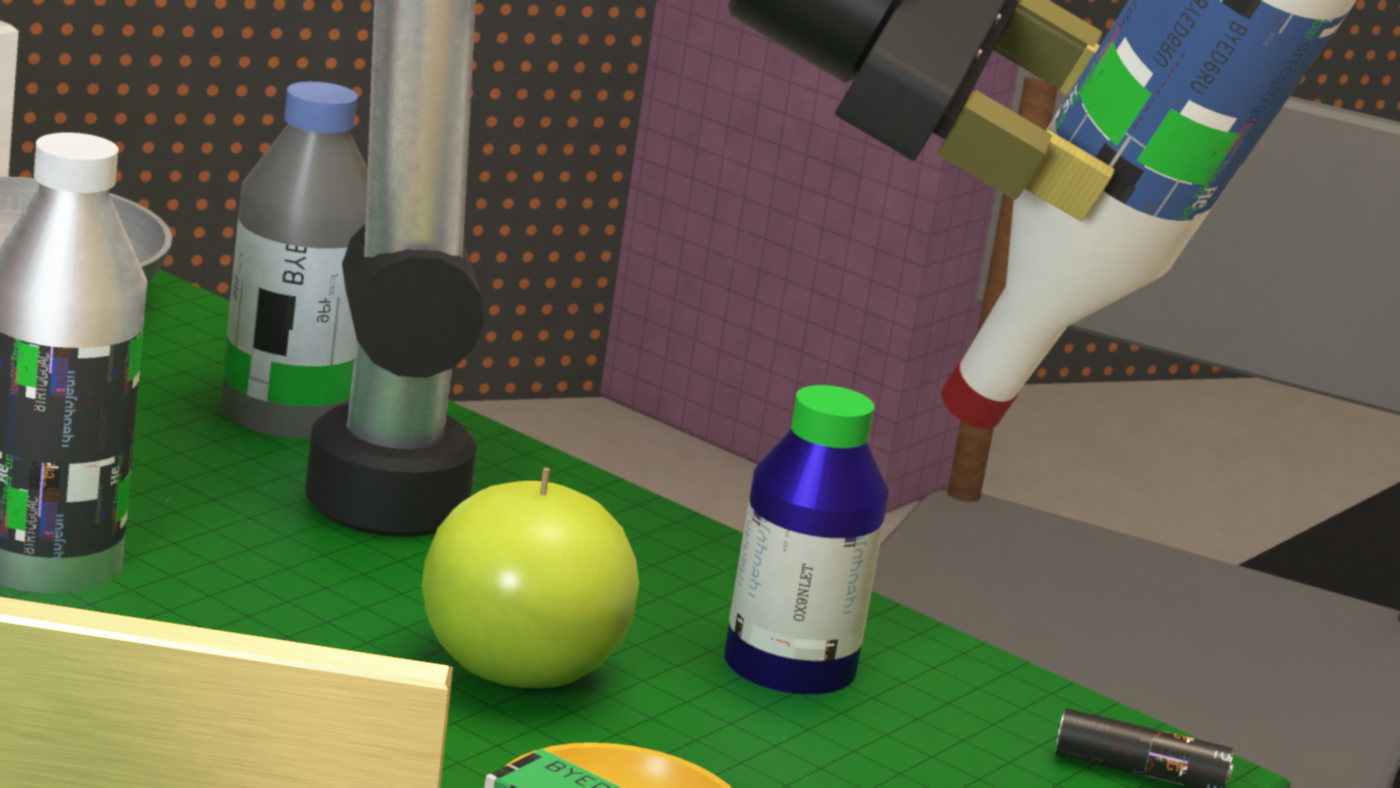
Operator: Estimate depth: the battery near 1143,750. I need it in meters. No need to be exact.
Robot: Around 1.2 m
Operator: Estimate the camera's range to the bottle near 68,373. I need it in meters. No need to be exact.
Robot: Around 1.2 m
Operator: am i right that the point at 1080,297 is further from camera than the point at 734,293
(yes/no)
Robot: No
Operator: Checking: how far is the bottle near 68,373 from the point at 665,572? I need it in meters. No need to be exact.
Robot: Around 0.3 m
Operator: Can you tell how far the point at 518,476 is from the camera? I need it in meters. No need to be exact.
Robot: Around 1.4 m
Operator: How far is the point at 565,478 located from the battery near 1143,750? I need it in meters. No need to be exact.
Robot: Around 0.3 m
